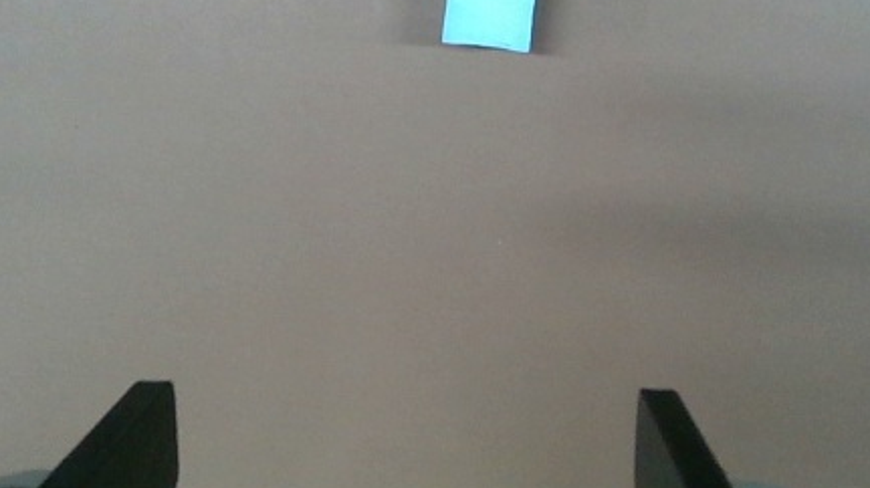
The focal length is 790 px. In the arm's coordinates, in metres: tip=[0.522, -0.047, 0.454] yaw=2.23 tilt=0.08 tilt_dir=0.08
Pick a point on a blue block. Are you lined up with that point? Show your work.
Blue block: at (491, 7)
Spot straight below the gripper: (467, 128)
Error right in the picture: about 0.020 m
Error up in the picture: about 0.093 m
Picture right, in the arm's axes = (cos(yaw), sin(yaw)) = (cos(2.23), sin(2.23)) = (-0.612, 0.790)
Picture up, in the arm's axes = (-sin(yaw), cos(yaw)) = (-0.790, -0.612)
Move = error right * picture right + error up * picture up = 0.020 * (-0.612, 0.790) + 0.093 * (-0.790, -0.612) = (-0.086, -0.041) m
Goal = tip + move = (0.522, -0.047) + (-0.086, -0.041) = (0.436, -0.088) m
Distance to move = sqrt((-0.086)^2 + (-0.041)^2) = 0.095 m
Lined up (within 0.02 m)? 0.095 >= 0.02, so no
